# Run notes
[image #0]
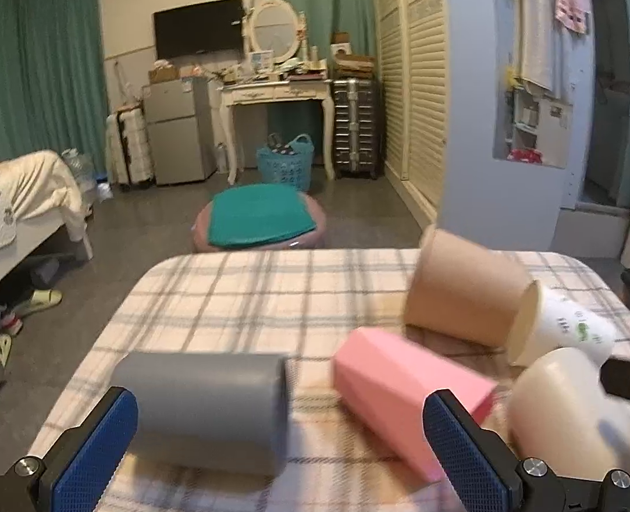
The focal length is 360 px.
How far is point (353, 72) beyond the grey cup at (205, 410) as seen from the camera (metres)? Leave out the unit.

2.07

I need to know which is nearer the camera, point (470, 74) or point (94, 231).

point (470, 74)

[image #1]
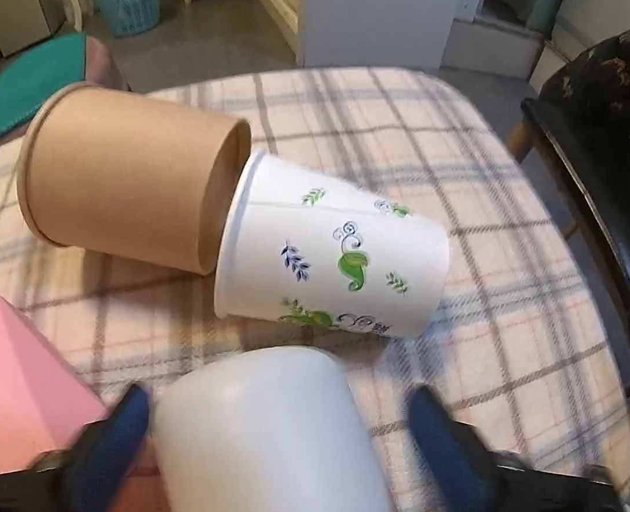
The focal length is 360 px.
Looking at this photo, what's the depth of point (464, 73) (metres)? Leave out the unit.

1.41

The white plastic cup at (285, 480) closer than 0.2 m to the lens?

yes

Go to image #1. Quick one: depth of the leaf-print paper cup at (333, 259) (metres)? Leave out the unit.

0.12

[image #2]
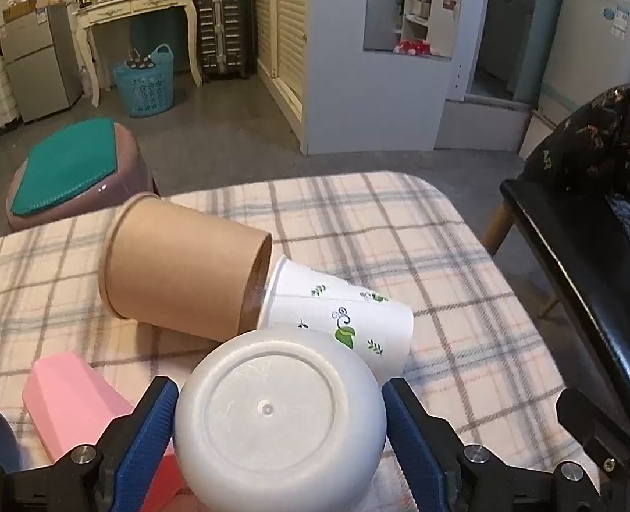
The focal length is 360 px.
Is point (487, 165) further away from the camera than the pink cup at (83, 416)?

yes

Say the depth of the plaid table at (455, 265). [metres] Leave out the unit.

0.30

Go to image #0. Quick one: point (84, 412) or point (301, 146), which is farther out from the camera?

point (301, 146)

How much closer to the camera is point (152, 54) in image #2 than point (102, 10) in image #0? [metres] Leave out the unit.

0.48

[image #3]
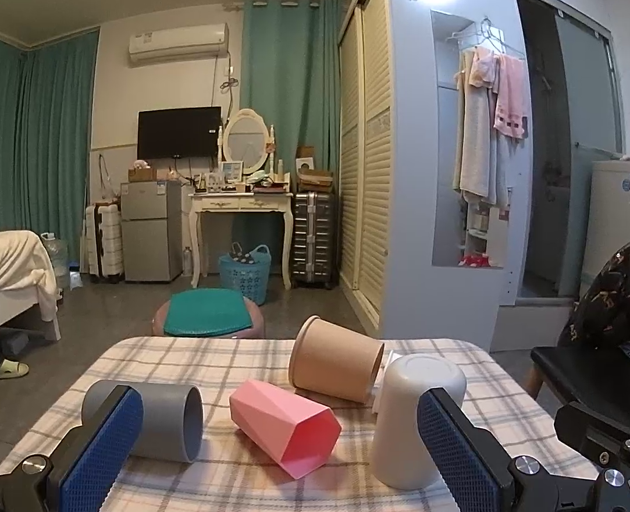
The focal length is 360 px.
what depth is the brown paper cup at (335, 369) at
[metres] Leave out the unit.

0.37

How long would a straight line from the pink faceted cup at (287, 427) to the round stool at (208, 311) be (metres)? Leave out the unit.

0.58

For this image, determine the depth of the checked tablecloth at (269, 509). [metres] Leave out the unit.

0.23

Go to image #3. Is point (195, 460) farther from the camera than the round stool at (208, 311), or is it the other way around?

round stool at (208, 311)

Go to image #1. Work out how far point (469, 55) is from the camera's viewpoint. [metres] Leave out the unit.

1.33

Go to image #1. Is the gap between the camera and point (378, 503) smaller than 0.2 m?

yes

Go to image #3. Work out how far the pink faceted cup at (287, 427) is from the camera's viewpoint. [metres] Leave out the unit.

0.26

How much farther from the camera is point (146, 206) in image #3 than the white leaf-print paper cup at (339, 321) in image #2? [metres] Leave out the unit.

2.38

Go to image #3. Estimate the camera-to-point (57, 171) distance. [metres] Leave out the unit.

2.83

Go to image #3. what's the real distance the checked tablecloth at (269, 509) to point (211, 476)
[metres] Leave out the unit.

0.06

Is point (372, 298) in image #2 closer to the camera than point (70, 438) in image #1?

no

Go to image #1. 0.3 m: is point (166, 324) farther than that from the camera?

no

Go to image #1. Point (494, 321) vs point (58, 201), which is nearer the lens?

point (58, 201)

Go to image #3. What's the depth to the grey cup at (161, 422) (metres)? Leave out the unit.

0.25

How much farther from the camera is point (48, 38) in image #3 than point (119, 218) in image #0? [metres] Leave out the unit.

0.40

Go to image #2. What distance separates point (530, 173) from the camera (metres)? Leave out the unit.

0.73

